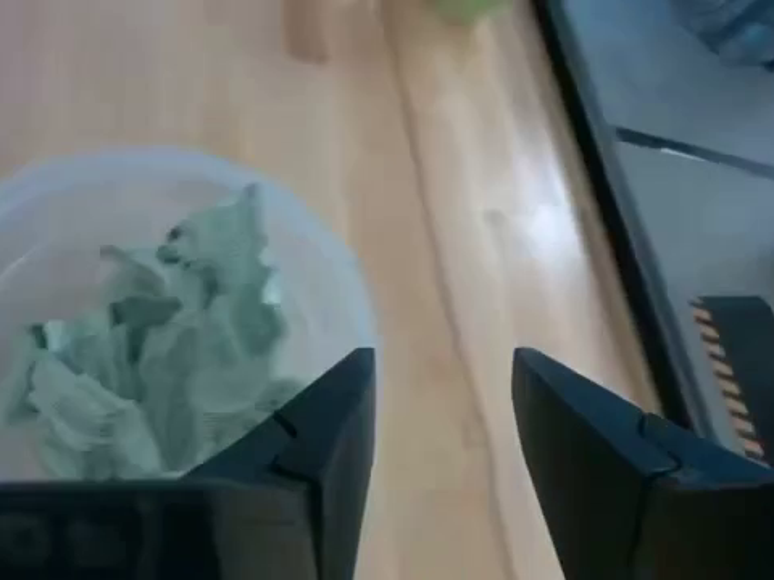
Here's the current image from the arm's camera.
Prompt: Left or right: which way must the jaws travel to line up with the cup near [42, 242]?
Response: left

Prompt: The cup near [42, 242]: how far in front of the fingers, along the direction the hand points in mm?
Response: 32

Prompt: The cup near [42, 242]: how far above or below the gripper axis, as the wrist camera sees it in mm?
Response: up: 20

